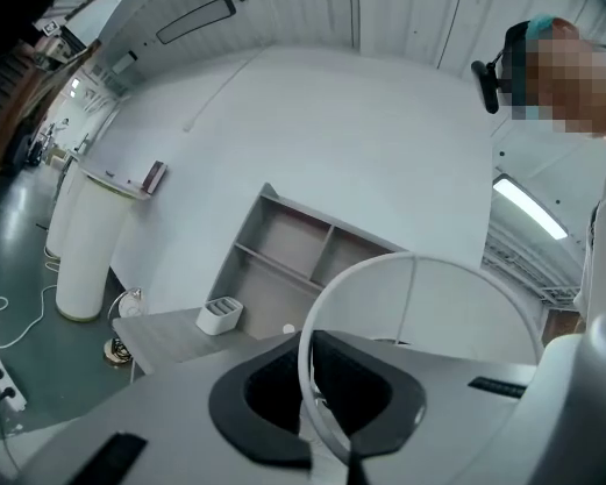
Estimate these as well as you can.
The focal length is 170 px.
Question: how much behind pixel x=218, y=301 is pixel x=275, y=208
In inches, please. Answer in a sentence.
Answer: Depth-wise, pixel x=275, y=208 exceeds pixel x=218, y=301 by 4.6 in.

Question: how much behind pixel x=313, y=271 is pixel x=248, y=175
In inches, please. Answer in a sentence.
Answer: Depth-wise, pixel x=248, y=175 exceeds pixel x=313, y=271 by 10.9 in.

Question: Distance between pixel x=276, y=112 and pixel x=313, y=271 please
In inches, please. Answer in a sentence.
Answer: Between pixel x=276, y=112 and pixel x=313, y=271, the distance is 39.2 in.

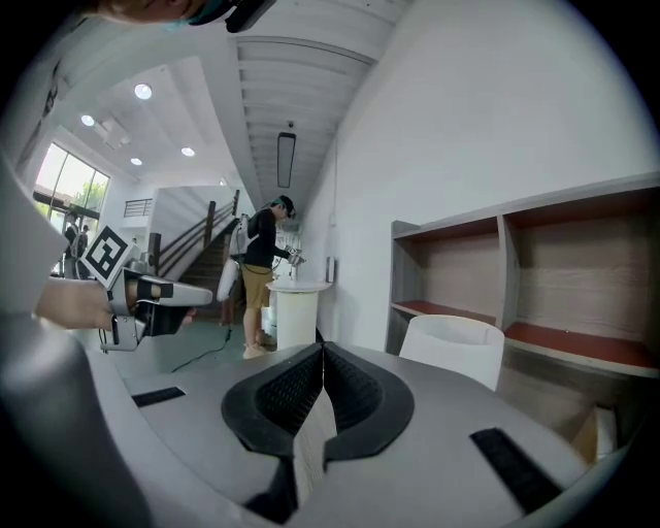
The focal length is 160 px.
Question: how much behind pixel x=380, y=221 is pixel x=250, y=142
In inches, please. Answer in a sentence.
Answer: Depth-wise, pixel x=250, y=142 exceeds pixel x=380, y=221 by 38.0 in.

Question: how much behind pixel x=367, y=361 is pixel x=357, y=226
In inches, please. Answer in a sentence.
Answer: Depth-wise, pixel x=357, y=226 exceeds pixel x=367, y=361 by 38.0 in.

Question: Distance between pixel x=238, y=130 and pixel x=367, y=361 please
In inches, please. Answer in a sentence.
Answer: Between pixel x=238, y=130 and pixel x=367, y=361, the distance is 94.1 in.

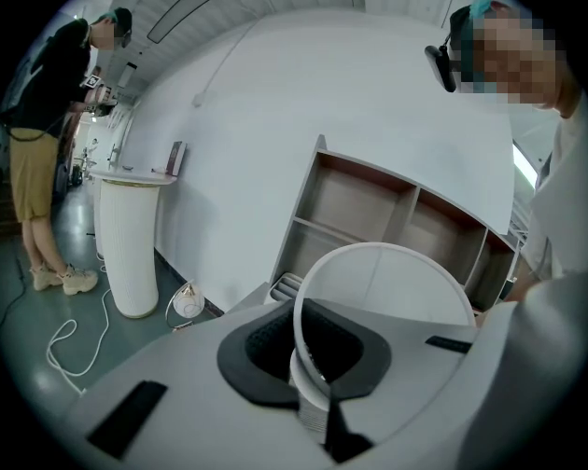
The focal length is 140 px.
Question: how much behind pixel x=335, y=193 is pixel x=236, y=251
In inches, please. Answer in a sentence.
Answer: Depth-wise, pixel x=236, y=251 exceeds pixel x=335, y=193 by 6.5 in.

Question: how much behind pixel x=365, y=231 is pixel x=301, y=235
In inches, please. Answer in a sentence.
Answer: Depth-wise, pixel x=301, y=235 exceeds pixel x=365, y=231 by 2.9 in.

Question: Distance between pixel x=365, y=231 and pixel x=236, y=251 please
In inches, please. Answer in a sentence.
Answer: Between pixel x=365, y=231 and pixel x=236, y=251, the distance is 22.9 in.

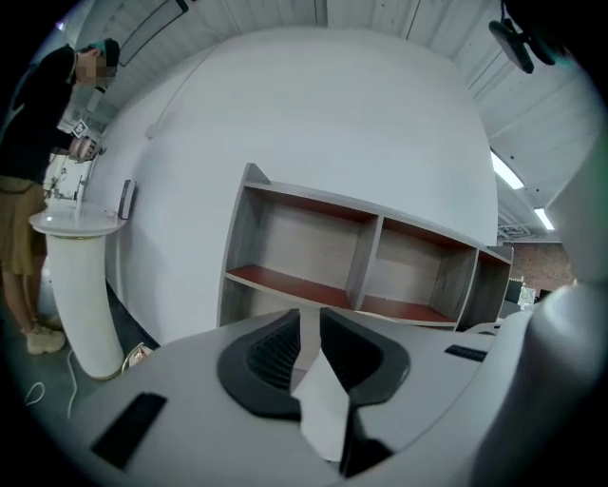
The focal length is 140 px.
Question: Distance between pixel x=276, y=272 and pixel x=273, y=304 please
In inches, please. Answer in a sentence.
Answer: Between pixel x=276, y=272 and pixel x=273, y=304, the distance is 4.4 in.

